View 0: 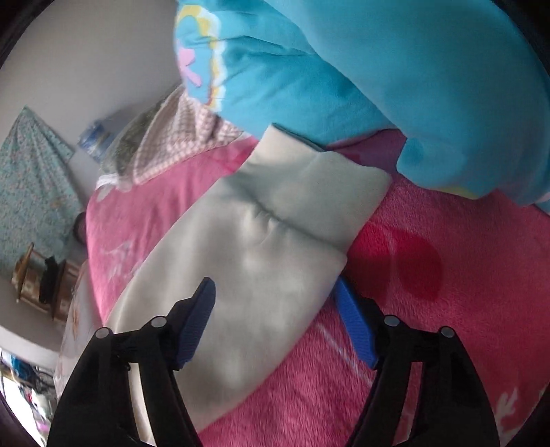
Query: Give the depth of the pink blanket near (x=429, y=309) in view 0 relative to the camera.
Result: 0.080 m.
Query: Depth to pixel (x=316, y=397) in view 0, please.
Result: 0.080 m.
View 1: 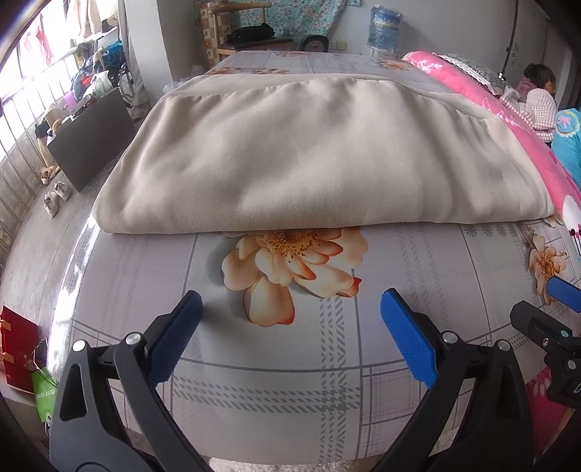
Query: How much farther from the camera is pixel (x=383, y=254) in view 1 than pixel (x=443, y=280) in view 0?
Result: 0.048 m.
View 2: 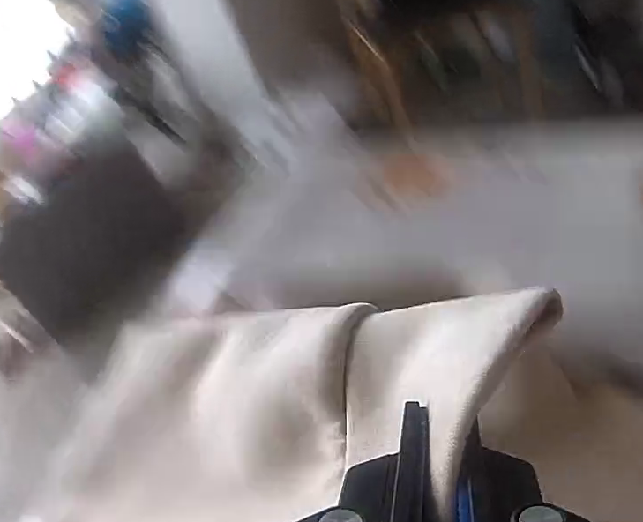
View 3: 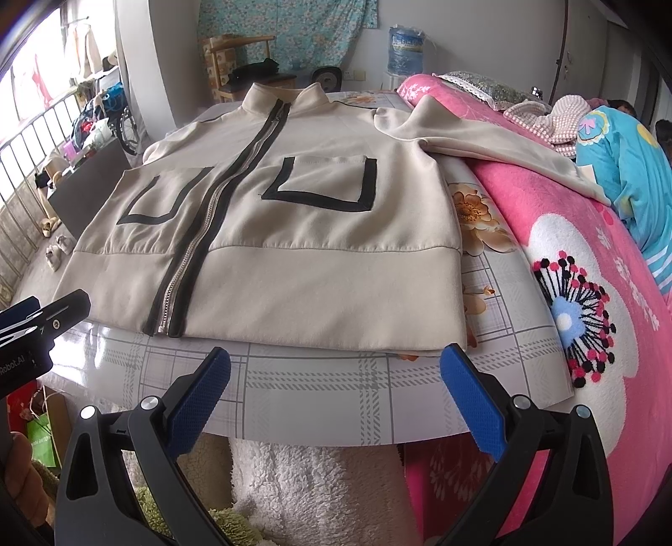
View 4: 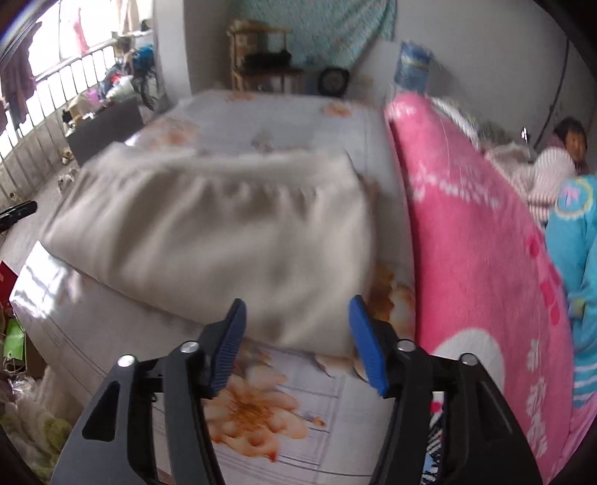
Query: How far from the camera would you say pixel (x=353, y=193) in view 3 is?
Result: 0.263 m.
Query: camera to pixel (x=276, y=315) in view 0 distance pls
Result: 0.108 m.
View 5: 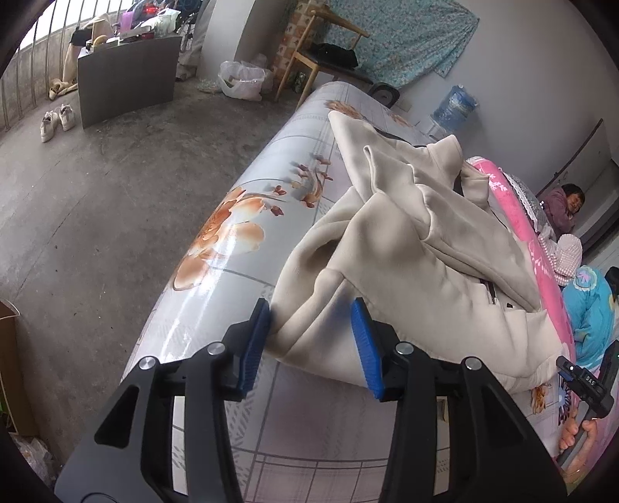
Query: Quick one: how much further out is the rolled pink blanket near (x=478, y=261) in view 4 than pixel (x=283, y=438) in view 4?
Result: 0.066 m.
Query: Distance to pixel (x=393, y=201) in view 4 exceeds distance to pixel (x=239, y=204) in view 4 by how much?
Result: 0.048 m.
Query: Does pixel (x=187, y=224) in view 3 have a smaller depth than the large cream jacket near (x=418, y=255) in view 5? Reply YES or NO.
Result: NO.
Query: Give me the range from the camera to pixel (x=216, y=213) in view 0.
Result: 0.151 m.
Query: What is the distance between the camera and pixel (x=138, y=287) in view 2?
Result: 1.571 m.
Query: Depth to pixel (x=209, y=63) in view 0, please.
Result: 0.105 m.
